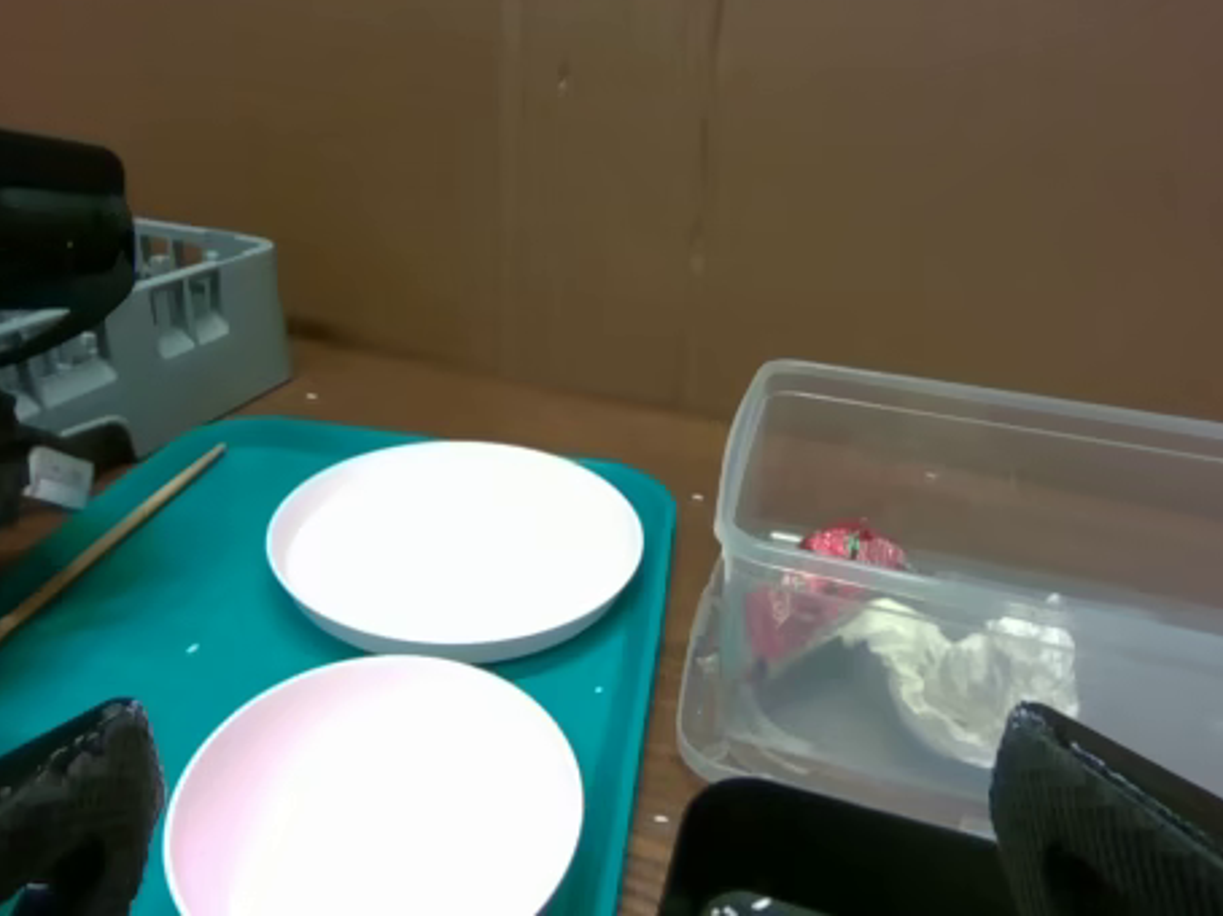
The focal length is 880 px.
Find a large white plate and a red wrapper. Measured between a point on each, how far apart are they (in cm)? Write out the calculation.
Large white plate: at (456, 548), depth: about 45.2 cm
Red wrapper: at (798, 607), depth: about 30.2 cm
Gap in the image plane: about 13.8 cm
Depth gap = 45.2 - 30.2 = 15.0 cm
Straight-line distance = sqrt(gap in the image plane^2 + depth gap^2) = sqrt(13.8^2 + 15.0^2) = 20.4 cm
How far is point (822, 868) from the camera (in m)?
0.284
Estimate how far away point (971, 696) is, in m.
0.292
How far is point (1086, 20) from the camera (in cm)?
47.2
